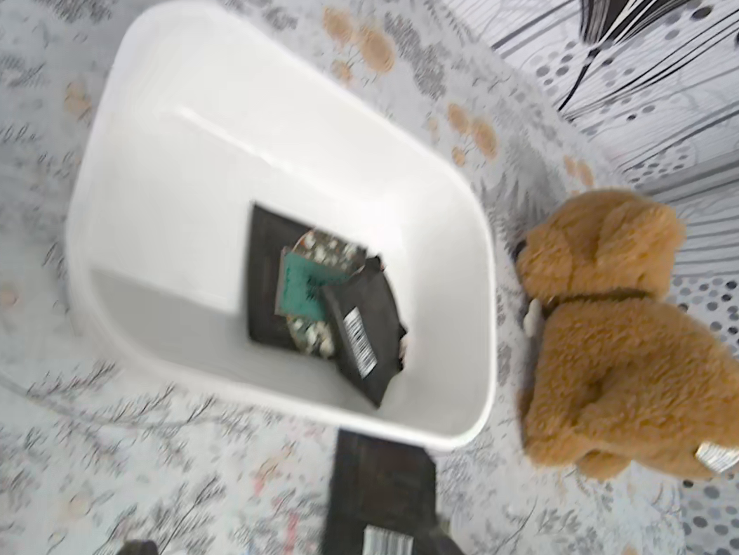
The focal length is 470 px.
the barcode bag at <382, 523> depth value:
285 mm
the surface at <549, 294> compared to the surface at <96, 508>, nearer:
The surface at <96, 508>
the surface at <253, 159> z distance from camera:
283 mm
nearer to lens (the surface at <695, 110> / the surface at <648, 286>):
The surface at <648, 286>
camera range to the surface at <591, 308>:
438 mm
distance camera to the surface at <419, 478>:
315 mm
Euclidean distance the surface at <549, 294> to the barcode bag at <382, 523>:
265 mm
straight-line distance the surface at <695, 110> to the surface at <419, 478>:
587 mm
